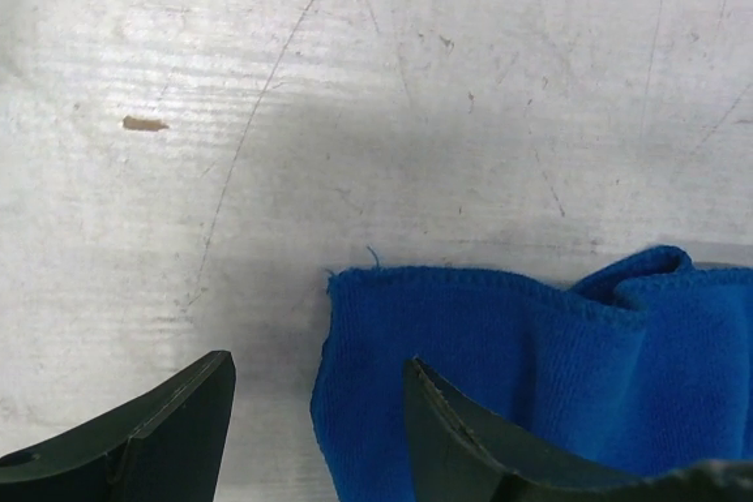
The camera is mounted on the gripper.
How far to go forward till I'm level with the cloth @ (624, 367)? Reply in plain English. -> For the fingertips to be even with the cloth, the arm must advance 7 mm.
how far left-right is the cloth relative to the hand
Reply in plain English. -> The side-to-side move that centers the gripper on the cloth is 96 mm right.
